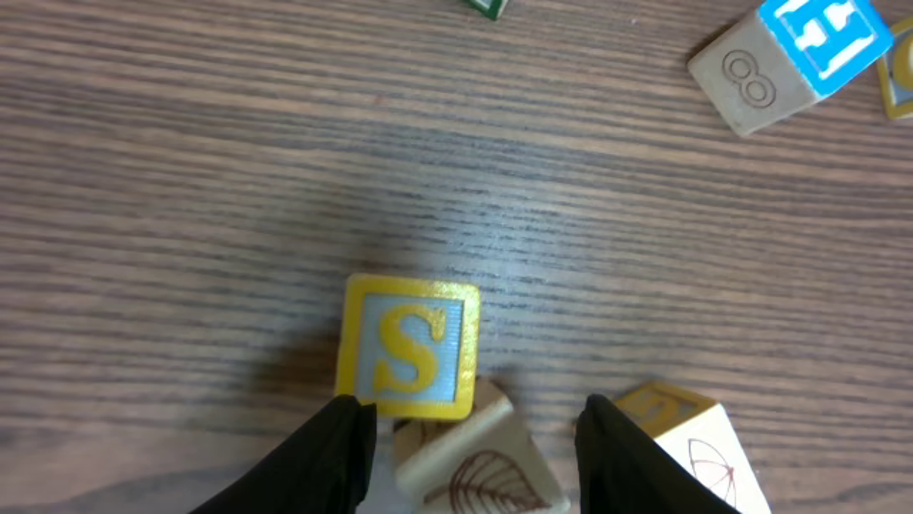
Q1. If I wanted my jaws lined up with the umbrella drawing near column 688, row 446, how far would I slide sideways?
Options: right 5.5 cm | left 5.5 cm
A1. right 5.5 cm

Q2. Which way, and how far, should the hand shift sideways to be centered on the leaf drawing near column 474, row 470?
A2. right 0.4 cm

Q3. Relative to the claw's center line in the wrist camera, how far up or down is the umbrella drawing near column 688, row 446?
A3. down 1.5 cm

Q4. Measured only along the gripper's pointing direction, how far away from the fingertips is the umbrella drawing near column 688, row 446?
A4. 0.7 cm

